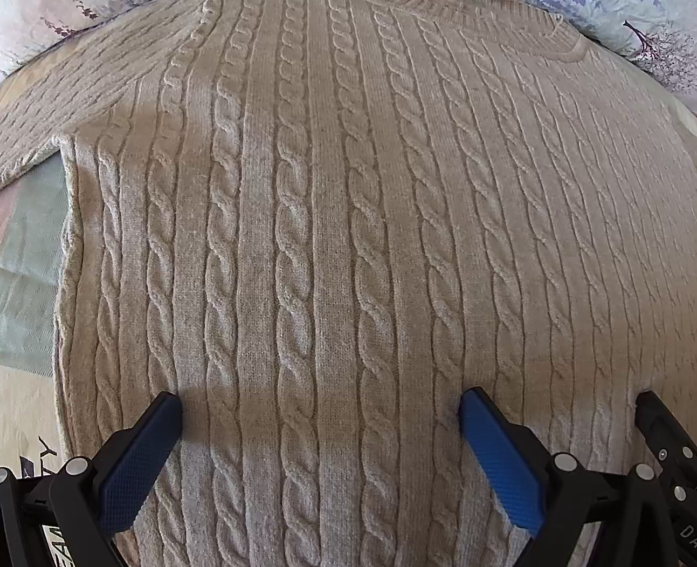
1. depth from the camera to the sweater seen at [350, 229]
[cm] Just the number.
12.9
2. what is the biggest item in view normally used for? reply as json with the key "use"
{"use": "wearing on the upper body to keep warm"}
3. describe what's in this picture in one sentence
a beige cable-knit top is spread out on patterned fabric, with black gripper fingers with blue pads showing along the bottom edge.
